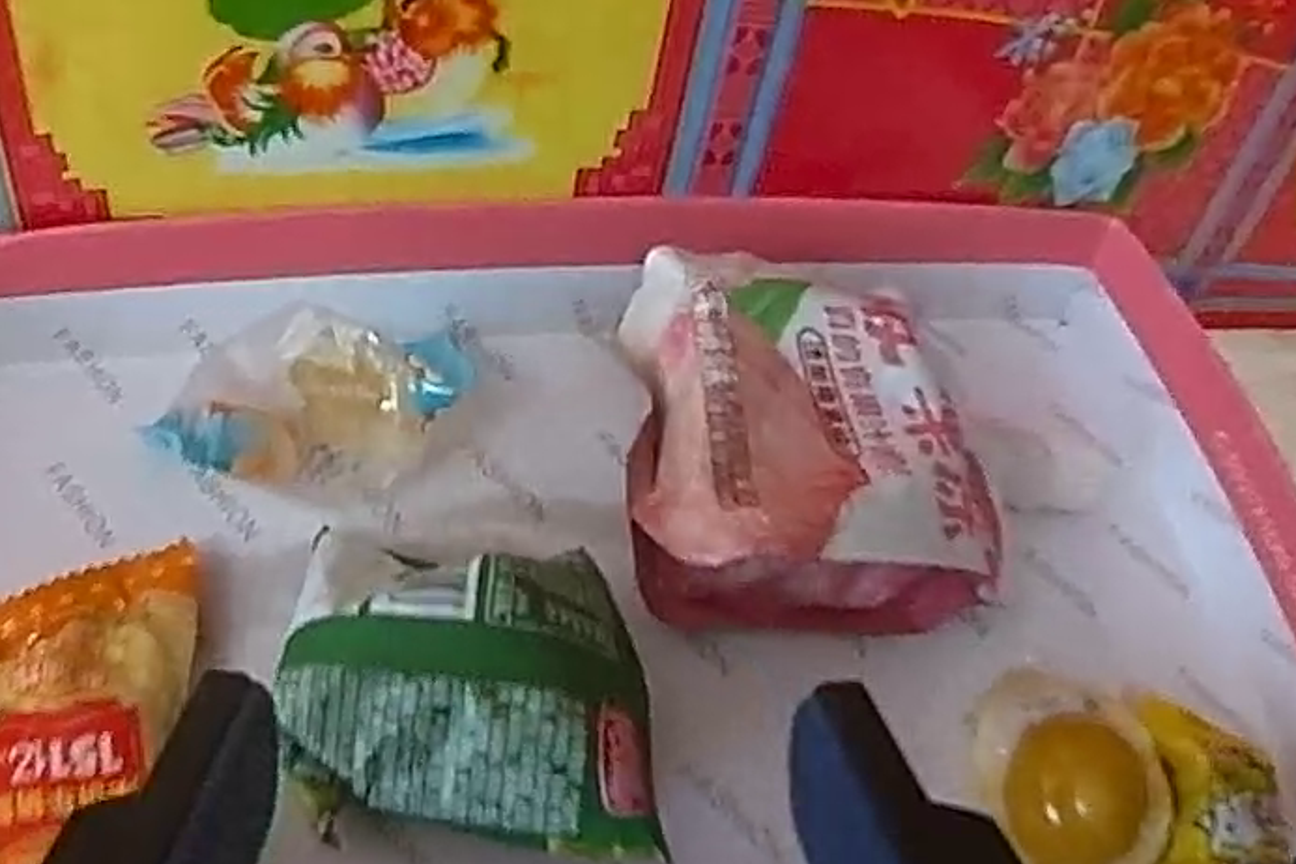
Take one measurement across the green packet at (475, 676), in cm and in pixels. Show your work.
True span ~ 4.0 cm
Edge pixels: (465, 829), (483, 555)
Apparent span = sqrt((483 - 465)**2 + (829 - 555)**2) = 275 px
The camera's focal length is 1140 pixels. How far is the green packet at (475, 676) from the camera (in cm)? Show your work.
Distance from the camera = focal length * true span / apparent span = 1140 * 4.0 / 275 = 16.6 cm
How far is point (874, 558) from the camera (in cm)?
17.9
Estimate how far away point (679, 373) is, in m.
0.201
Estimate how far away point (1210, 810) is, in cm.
16.5
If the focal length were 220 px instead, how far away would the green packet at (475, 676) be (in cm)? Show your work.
Distance from the camera = focal length * true span / apparent span = 220 * 4.0 / 275 = 3.2 cm
